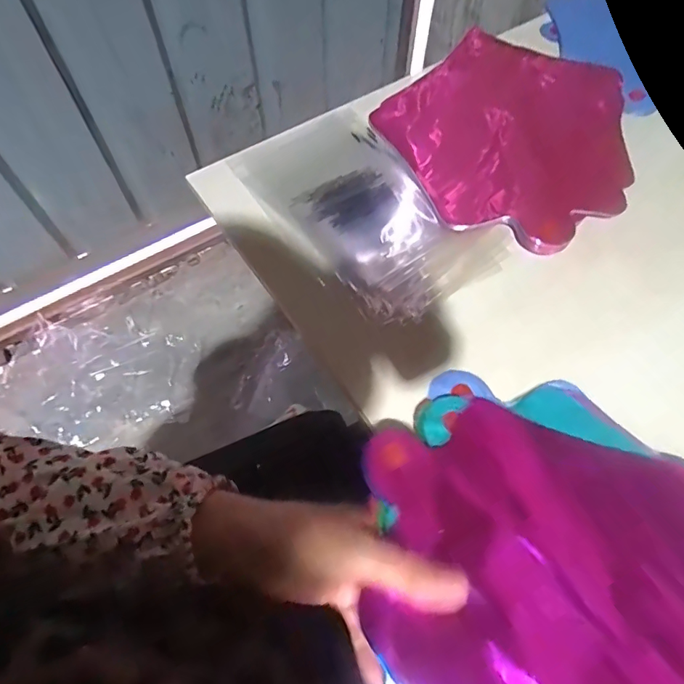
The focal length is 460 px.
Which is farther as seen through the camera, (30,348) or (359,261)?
(30,348)

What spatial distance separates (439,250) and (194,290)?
3.607 feet

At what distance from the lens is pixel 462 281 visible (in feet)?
1.237

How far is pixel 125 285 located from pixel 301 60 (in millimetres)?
890

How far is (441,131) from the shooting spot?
0.445 m

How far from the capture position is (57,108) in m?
0.927

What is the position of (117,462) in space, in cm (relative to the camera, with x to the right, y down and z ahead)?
(-13.7, 7.3, 28.2)

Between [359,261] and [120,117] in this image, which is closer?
[359,261]

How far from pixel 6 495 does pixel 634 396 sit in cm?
41.8

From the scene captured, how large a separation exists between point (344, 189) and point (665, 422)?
12.48 inches

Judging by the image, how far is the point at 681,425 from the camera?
1.114 feet

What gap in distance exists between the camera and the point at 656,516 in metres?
0.284

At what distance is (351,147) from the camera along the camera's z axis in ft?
1.476

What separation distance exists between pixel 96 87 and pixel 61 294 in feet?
1.786

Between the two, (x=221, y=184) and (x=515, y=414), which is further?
(x=221, y=184)

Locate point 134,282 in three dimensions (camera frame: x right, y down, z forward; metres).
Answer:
(-0.616, -0.176, 1.381)

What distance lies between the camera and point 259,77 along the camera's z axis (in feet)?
4.443

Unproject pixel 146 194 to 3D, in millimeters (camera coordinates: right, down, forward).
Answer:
(-578, -434, 1372)

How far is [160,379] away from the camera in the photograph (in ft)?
3.977

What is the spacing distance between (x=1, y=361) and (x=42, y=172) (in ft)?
1.795

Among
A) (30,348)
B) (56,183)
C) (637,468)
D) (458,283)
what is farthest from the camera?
(30,348)

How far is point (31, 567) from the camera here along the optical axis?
264mm

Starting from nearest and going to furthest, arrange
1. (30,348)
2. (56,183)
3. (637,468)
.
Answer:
(637,468) < (56,183) < (30,348)
